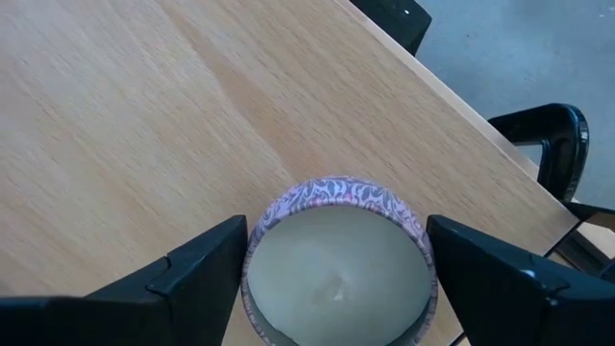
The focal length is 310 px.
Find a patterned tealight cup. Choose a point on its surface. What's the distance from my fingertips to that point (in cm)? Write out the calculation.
Where the fingertips would meet: at (343, 226), depth ≈ 10.9 cm
Patterned tealight cup: at (335, 259), depth ≈ 9.5 cm
Ahead = object depth − fingertip depth = 9.5 − 10.9 = -1.4 cm
Right of the fingertips ≈ -0.4 cm
Down from the fingertips ≈ 0.8 cm
Distance = √(ahead² + right² + down²) = √((-1.4)² + (-0.4)² + 0.8²) = 1.7 cm
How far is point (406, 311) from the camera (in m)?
0.096
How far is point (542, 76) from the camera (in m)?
1.066
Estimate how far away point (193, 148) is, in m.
0.133
